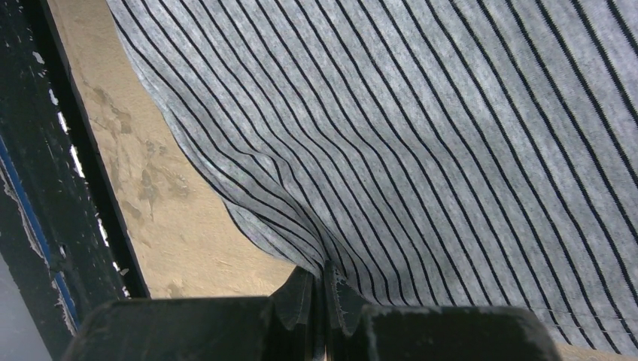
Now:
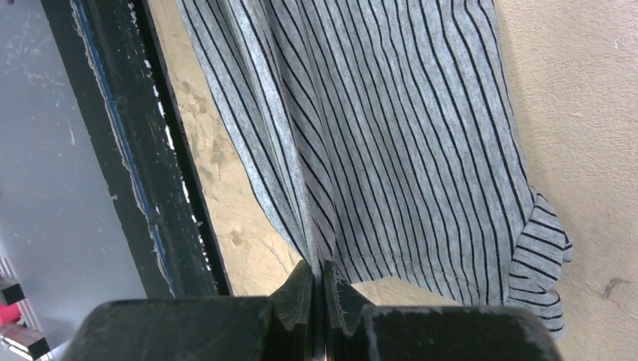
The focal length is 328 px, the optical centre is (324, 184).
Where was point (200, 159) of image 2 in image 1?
[123, 193]
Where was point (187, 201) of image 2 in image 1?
[106, 245]
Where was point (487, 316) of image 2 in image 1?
on the gripper
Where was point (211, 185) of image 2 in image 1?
[139, 226]
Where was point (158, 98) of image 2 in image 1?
[58, 107]
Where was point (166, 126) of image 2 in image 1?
[72, 146]
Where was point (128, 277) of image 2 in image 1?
[22, 332]
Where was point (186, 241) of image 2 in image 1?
[106, 292]
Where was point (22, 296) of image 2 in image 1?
out of view
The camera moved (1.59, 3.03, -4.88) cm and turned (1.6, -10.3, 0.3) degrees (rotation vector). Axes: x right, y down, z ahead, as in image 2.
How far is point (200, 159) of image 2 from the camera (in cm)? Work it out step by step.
In image 1: (123, 193)
Lens distortion: small
With the camera's turn undone = (123, 193) rotated by (-1.6, 10.3, -0.3) degrees = (197, 202)
Shift in y = 202 - 159 = 43 px
Pixels from centre = 202 - 184 = 18 px
Depth = (focal length * move down - pixels from centre * move ahead) / shift = (328 * 3.03 - 18 * (-4.88)) / 43 = (993.84 - (-87.84)) / 43 = 1081.68 / 43 = 25.2 cm
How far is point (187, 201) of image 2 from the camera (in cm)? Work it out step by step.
In image 1: (106, 245)
Lens distortion: small
With the camera's turn undone = (106, 245) rotated by (-1.6, 10.3, -0.3) degrees = (182, 249)
Shift in y = 249 - 201 = 48 px
Pixels from centre = 249 - 184 = 65 px
Depth = (focal length * move down - pixels from centre * move ahead) / shift = (328 * 3.03 - 65 * (-4.88)) / 48 = (993.84 - (-317.2)) / 48 = 1311.04 / 48 = 27.3 cm
